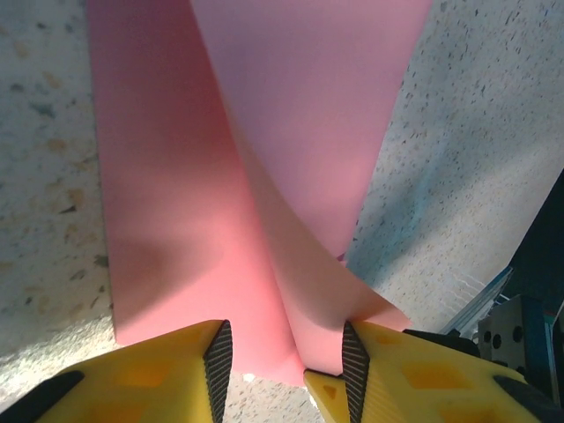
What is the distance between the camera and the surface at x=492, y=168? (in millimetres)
About 251 millimetres.
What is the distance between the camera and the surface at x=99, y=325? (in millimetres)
About 88 millimetres.
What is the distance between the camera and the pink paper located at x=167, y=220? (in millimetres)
About 87 millimetres.
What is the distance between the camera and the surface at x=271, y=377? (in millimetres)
About 167 millimetres.
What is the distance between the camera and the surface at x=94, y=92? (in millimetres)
About 64 millimetres.
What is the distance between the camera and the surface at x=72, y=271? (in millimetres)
About 77 millimetres.
